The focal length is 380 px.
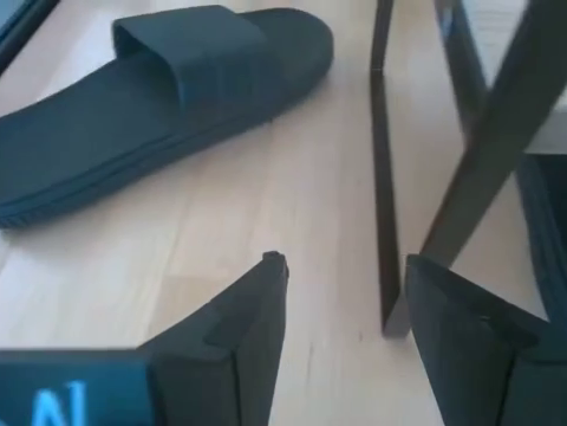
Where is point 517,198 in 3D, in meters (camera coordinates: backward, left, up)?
(-0.218, -0.140, 0.009)

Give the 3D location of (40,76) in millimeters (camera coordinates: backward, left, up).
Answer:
(-331, 199, 113)

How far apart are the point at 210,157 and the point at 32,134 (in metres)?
0.11

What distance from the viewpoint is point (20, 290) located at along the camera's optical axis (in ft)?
0.73

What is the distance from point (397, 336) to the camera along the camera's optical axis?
18.4 centimetres

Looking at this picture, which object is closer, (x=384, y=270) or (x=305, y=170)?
(x=384, y=270)

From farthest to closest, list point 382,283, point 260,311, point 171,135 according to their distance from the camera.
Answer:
point 171,135 > point 382,283 > point 260,311

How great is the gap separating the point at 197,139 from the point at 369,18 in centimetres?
19.4

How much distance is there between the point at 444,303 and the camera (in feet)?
0.27

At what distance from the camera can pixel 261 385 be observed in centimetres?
7.2

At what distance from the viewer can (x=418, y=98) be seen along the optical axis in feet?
0.89

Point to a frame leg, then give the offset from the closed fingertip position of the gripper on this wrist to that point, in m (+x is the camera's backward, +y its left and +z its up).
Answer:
[384, 178], offset (-0.129, -0.044, 0.040)

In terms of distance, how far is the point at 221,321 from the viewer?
2.59 inches

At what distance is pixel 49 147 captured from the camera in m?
0.24

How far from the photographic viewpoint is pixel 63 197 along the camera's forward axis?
9.03 inches

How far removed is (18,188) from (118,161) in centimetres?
5.4

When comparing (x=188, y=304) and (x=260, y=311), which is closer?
(x=260, y=311)

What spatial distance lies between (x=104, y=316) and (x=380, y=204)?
0.539 feet
